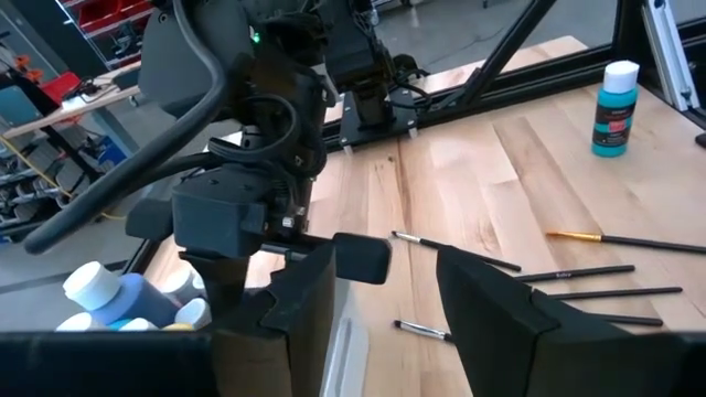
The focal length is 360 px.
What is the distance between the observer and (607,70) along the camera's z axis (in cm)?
35.1

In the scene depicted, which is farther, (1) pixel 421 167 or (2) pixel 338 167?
(2) pixel 338 167

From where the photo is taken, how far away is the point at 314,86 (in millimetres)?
248

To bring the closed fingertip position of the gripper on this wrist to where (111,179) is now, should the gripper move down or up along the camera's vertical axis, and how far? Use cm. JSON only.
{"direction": "up", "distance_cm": 2.9}

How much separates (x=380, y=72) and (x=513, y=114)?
20.1 cm

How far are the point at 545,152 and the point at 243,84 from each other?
38.2 centimetres

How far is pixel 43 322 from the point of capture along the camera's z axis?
190.8cm

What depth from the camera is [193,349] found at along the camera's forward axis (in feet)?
0.115

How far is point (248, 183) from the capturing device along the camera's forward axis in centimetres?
19.9

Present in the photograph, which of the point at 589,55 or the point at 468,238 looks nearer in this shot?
the point at 468,238

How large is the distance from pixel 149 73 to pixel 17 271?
3.184 m

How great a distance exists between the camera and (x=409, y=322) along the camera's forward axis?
0.325 metres

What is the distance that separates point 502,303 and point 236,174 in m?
0.171

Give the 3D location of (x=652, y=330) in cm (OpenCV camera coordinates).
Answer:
(21.8, 9.4, 26.0)

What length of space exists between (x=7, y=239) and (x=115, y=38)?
8.253 feet

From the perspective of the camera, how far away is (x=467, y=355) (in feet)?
0.281

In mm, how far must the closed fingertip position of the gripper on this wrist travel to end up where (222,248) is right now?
112

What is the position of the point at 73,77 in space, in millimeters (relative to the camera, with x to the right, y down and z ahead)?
(-1758, -772, 2198)

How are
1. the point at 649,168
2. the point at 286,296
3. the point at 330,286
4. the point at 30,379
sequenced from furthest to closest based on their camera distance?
the point at 649,168, the point at 330,286, the point at 286,296, the point at 30,379

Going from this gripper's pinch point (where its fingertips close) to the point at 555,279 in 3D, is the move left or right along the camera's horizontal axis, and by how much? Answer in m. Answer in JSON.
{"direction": "right", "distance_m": 0.165}

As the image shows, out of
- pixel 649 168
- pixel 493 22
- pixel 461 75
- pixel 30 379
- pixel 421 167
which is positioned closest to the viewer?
pixel 30 379

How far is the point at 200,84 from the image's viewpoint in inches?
6.66

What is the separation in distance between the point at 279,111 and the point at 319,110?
4.5cm

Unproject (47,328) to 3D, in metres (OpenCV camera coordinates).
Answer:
(-1.614, 0.663, 1.853)

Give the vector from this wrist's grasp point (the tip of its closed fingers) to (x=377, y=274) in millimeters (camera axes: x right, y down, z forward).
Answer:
(3, 26, 112)

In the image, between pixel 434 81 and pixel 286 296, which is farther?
pixel 434 81

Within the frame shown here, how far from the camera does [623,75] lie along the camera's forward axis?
0.341 m
